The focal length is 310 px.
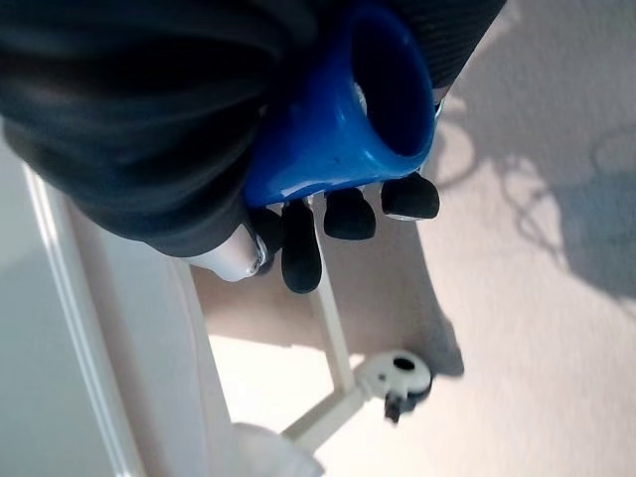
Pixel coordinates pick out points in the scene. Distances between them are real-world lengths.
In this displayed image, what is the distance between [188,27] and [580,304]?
58.3cm

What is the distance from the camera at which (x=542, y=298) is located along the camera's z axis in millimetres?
479

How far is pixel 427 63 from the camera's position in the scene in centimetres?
7.6

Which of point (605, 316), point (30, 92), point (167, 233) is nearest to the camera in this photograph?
point (30, 92)

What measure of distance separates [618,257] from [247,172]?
1.779 feet

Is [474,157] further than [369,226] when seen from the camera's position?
Yes

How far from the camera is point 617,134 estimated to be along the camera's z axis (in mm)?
395

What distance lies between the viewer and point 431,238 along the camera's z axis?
1.896 feet

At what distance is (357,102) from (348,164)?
0.045ft

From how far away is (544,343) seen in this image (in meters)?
0.487

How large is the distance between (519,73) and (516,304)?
0.345 metres

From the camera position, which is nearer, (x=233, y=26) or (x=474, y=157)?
(x=233, y=26)

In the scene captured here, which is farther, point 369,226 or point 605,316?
point 605,316

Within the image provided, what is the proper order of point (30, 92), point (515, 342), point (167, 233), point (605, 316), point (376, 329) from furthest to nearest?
1. point (376, 329)
2. point (515, 342)
3. point (605, 316)
4. point (167, 233)
5. point (30, 92)

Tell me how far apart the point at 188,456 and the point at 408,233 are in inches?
19.94

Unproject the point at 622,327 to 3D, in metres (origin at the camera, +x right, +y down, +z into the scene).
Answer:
(0.427, 0.099, 0.418)

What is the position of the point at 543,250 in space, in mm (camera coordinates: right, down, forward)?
(355, -4, 469)

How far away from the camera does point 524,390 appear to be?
1.710 ft

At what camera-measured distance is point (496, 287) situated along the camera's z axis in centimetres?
52.0

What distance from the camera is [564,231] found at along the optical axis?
0.448 metres

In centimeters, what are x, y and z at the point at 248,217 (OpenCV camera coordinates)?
(-1.9, -1.3, 11.1)

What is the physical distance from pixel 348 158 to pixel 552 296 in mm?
541

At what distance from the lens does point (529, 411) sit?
1.716 ft
